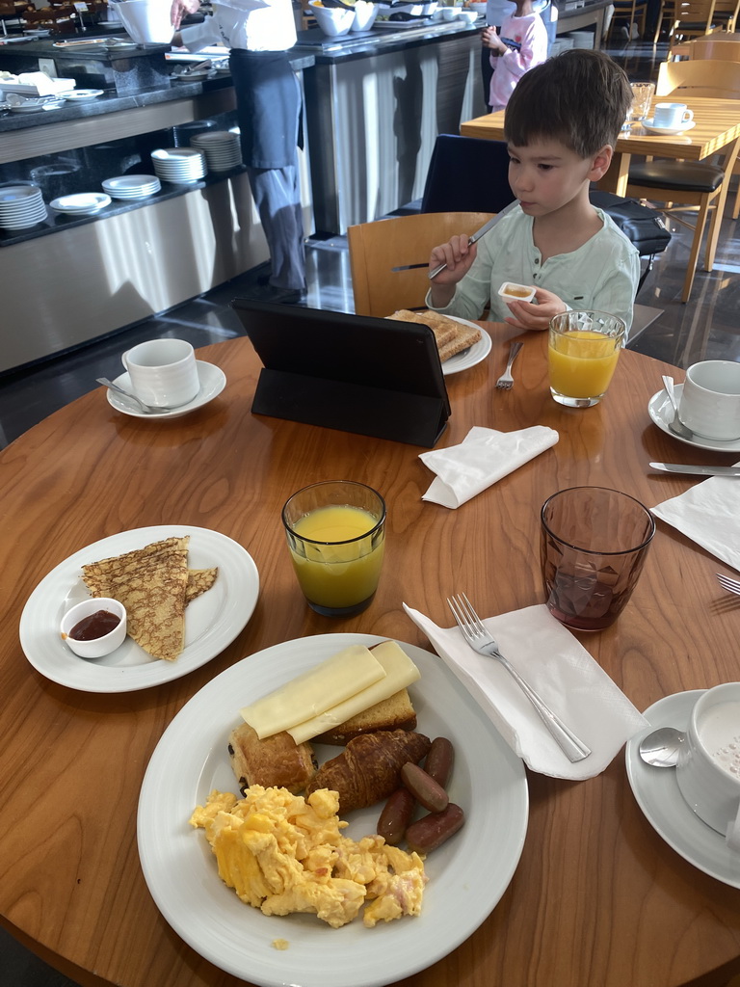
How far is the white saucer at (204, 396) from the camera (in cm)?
133.9
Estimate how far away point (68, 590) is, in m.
0.870
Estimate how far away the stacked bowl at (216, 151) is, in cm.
388.5
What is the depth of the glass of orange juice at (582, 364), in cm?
123.9
